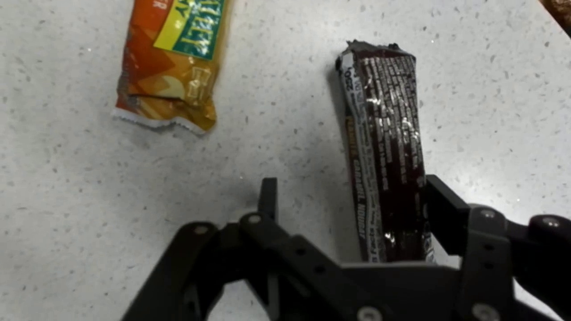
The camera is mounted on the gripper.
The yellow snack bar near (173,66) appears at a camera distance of 14 centimetres.
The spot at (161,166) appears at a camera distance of 17 centimetres.
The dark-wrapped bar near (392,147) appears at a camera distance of 14 centimetres.
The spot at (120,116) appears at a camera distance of 16 centimetres.
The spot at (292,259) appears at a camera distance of 9 centimetres.
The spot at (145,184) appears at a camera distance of 17 centimetres.
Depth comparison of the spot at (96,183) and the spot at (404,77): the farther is the spot at (96,183).
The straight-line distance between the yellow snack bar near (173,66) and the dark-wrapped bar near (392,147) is 10 centimetres.
